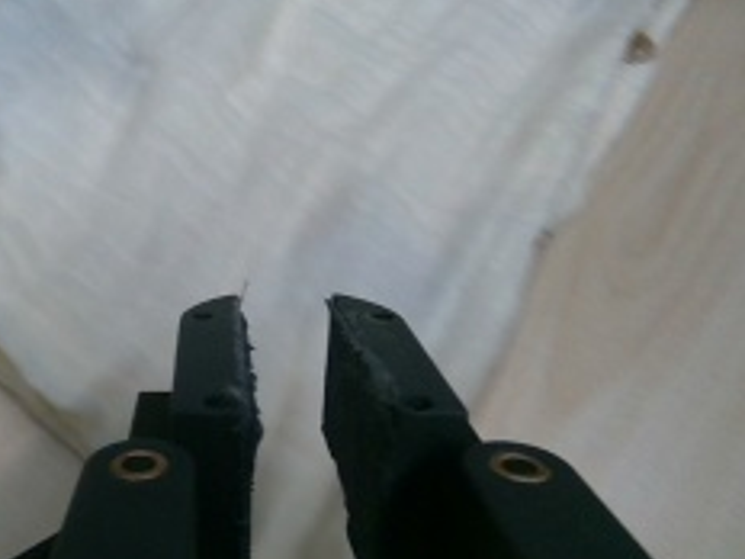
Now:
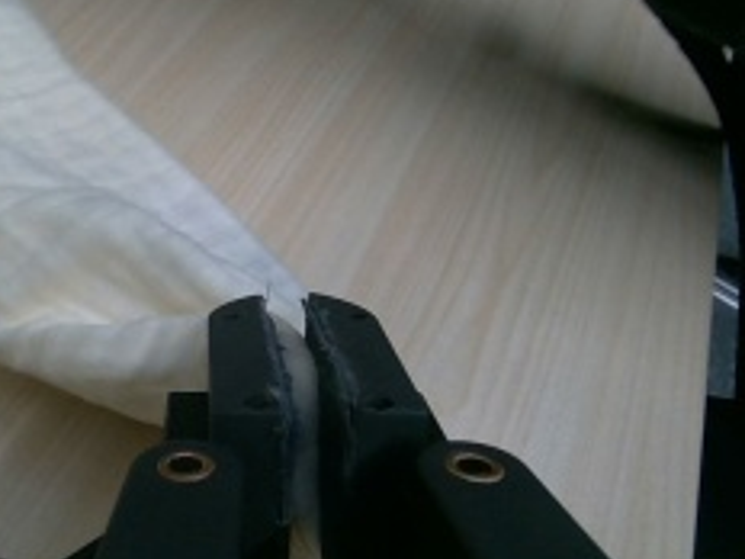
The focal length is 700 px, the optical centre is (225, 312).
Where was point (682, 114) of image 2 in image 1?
out of view
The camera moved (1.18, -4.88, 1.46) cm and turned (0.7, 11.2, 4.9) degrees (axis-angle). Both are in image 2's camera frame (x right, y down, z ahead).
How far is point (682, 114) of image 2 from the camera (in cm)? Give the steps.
Same point in image 1: out of view, so can't triangulate
Depth by eye: about 28.1 cm
